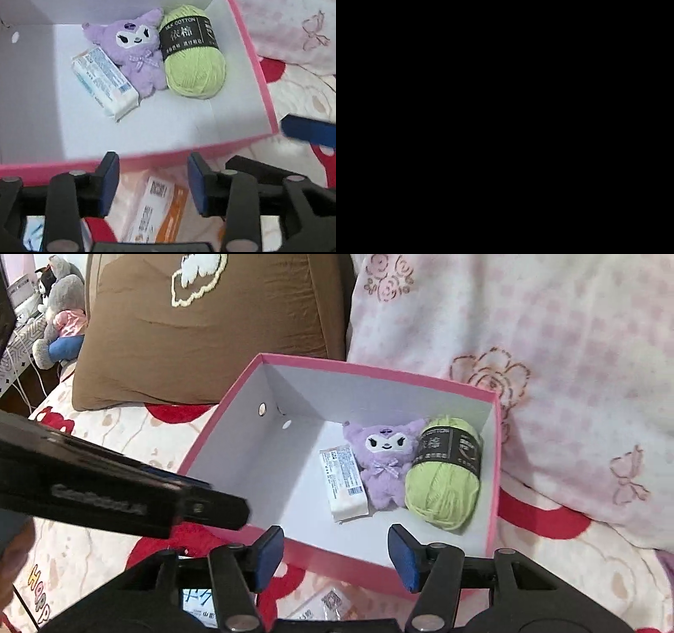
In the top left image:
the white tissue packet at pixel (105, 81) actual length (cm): 9.1
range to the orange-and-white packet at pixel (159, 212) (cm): 30.7
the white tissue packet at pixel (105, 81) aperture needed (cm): 4.6
